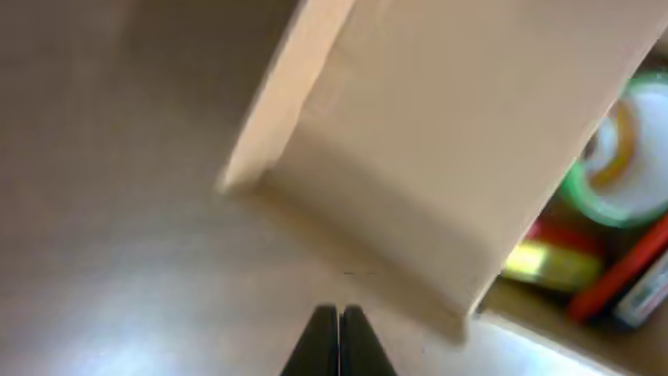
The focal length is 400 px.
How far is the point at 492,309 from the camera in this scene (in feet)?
0.714

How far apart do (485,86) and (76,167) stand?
265 mm

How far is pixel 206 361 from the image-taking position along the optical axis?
1.042 ft

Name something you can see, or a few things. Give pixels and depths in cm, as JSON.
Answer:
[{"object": "lid", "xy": [467, 120], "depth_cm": 18.8}, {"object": "green roll", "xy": [639, 145], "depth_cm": 25.4}]

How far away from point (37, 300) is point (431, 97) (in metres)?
0.314

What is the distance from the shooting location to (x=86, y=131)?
268 mm

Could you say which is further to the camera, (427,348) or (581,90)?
(427,348)

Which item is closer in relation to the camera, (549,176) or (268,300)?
(549,176)

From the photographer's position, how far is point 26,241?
0.939ft

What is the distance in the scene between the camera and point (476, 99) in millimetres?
185

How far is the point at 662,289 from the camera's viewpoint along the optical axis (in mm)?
243

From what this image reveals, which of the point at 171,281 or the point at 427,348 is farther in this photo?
the point at 427,348

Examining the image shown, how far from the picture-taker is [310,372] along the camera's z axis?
6.3 cm

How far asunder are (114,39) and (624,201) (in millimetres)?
346

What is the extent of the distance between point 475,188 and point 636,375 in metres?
0.153

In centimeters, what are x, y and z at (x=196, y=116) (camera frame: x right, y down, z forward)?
(-9.2, -4.8, 26.8)

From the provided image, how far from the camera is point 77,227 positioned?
0.285 m

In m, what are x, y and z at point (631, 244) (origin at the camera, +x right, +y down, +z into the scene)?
(0.207, 0.039, 0.268)
